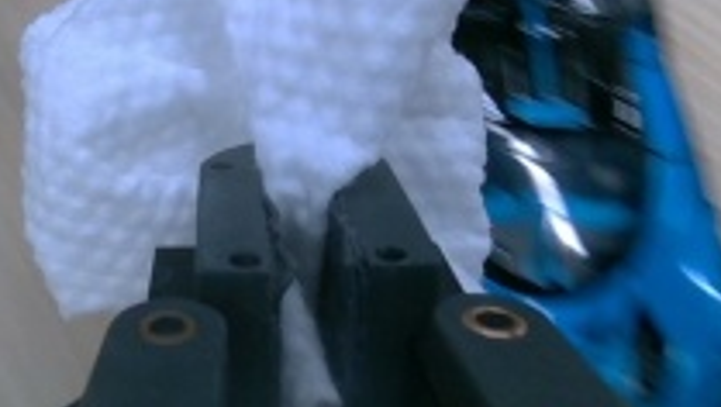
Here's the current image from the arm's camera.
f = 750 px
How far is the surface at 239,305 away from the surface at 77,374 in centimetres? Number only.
9.8
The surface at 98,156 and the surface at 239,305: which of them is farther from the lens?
surface at 98,156
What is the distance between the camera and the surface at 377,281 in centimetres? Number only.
6.6
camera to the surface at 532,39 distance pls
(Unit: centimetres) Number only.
16.2
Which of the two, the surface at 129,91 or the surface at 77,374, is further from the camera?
surface at 77,374
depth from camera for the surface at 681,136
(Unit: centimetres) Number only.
15.9
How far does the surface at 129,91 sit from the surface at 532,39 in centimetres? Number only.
9.8
